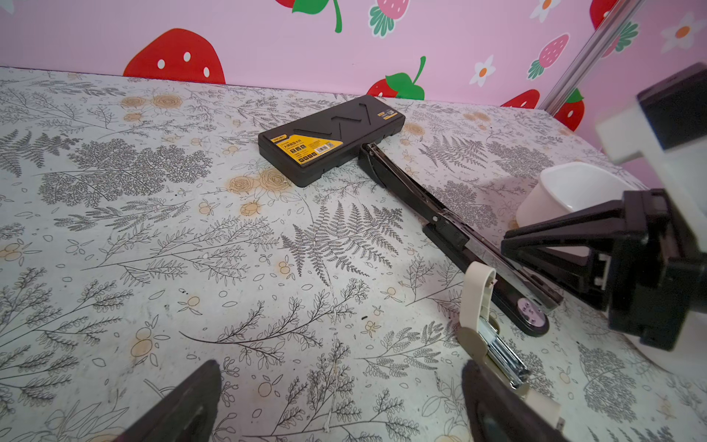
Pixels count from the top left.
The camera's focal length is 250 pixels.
What vertical jog, in the tool frame, puts the fingertips in line with the yellow label at pixel (303, 148)? (in mm) A rough figure will do. Use a full sentence. Answer: In the eye-in-hand camera, the up/down gap between the gripper's aim and the yellow label at pixel (303, 148) is 35mm up.
Give the distance from the end effector fingertips to the black case at pixel (352, 123). (in mm) A rough figure will do. Use a full sentence. Answer: The gap between the jaw tips and the black case at pixel (352, 123) is about 354mm.
how far is the yellow label at pixel (303, 148) in front of gripper along the direction its pointing
(in mm) A rough figure will do. Use a full sentence. Answer: Projected onto the approach axis, the distance from the fingertips to the yellow label at pixel (303, 148) comes to 268mm.
Is the gripper to the left of the yellow label at pixel (303, 148) in the image? (yes/no) Answer: No.
